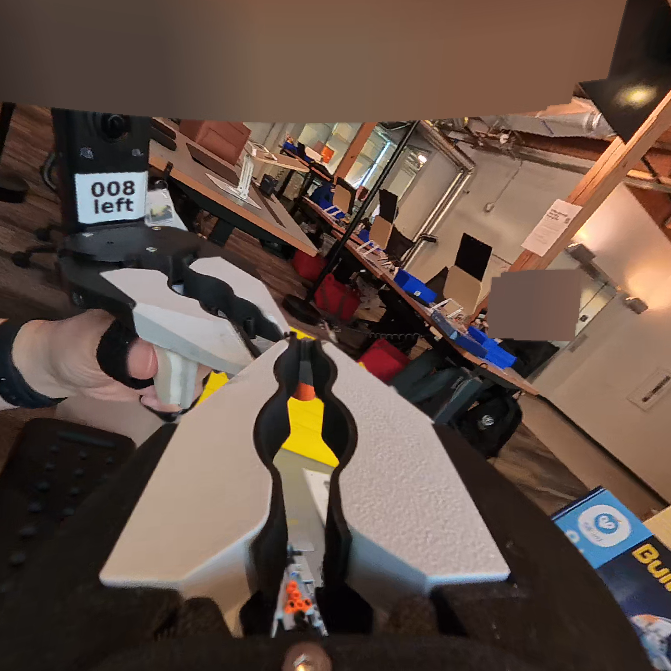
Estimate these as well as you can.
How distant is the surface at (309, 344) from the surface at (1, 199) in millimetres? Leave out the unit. 2961
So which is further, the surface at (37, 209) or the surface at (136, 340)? surface at (37, 209)
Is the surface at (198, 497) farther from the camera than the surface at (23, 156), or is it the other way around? surface at (23, 156)
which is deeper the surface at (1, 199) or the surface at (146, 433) surface at (1, 199)
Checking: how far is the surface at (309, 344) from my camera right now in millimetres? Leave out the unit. 132
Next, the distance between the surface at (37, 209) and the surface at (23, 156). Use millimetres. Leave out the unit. 983
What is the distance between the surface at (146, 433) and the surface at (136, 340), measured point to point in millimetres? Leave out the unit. 308
